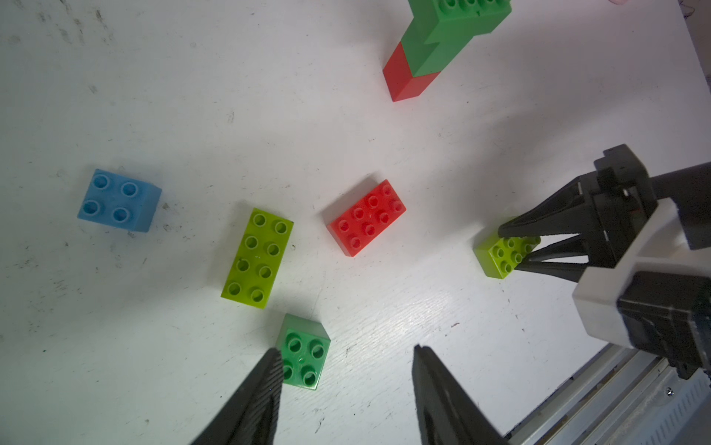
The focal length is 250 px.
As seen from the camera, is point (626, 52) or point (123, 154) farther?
point (626, 52)

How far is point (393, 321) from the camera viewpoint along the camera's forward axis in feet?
0.742

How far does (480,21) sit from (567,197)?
15.4cm

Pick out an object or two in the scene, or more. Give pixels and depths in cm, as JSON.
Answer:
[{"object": "dark green brick", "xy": [304, 353], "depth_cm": 16.6}, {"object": "red brick", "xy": [366, 218], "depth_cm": 20.8}, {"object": "blue brick", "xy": [120, 200], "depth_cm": 16.1}]

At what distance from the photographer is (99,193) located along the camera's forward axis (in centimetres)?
15.9

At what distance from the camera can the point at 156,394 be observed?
0.173 metres

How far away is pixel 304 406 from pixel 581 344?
31.7cm

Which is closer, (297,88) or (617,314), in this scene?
(617,314)

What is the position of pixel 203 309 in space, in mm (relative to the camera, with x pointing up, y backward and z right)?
(-63, -186, -110)

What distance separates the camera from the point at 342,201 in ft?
0.733

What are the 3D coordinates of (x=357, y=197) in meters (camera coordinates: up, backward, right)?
(0.018, -0.228, 0.005)

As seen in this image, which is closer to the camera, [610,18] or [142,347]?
[142,347]

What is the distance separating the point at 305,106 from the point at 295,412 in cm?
23.7

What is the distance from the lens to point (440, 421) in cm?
7.1

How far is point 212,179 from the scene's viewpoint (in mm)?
195

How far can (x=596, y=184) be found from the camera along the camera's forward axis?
0.200 metres

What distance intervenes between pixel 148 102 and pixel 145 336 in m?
0.160

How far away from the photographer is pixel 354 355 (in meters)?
0.214
